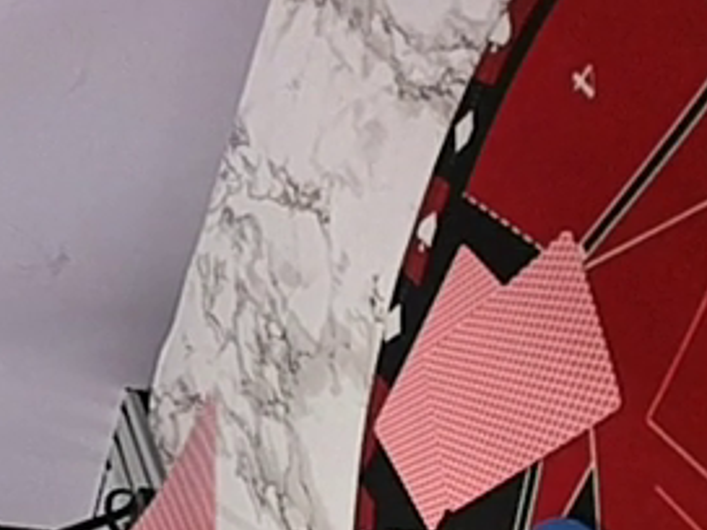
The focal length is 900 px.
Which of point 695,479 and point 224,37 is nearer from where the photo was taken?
point 695,479

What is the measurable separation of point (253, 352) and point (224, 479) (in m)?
0.077

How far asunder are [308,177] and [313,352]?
98mm

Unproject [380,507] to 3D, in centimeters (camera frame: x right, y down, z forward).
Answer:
(1.2, 9.7, 35.1)

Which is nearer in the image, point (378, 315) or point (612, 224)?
point (612, 224)

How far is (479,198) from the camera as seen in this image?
1.097ft

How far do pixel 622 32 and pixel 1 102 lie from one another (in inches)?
18.22

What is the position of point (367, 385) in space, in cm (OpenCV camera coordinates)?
(0.6, 5.2, 38.4)

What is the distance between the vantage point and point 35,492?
742mm

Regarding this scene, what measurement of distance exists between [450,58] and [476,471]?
0.172 m

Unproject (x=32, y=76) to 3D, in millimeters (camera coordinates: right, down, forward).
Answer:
(-222, -136, 595)

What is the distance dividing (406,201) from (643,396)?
164mm

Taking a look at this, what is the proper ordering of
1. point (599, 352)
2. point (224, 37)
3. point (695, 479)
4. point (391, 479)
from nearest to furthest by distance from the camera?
point (695, 479) < point (599, 352) < point (391, 479) < point (224, 37)

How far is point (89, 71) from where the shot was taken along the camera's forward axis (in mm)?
608

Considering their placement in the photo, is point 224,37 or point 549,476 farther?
point 224,37

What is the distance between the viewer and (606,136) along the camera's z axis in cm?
27.8

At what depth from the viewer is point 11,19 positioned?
0.573 meters

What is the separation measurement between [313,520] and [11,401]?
0.395 metres

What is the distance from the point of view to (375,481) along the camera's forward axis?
360 millimetres

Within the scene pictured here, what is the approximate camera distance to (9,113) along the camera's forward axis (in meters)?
0.600

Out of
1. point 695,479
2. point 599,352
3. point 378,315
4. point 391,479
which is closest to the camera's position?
point 695,479

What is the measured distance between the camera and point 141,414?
0.680 m

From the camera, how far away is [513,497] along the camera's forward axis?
285mm
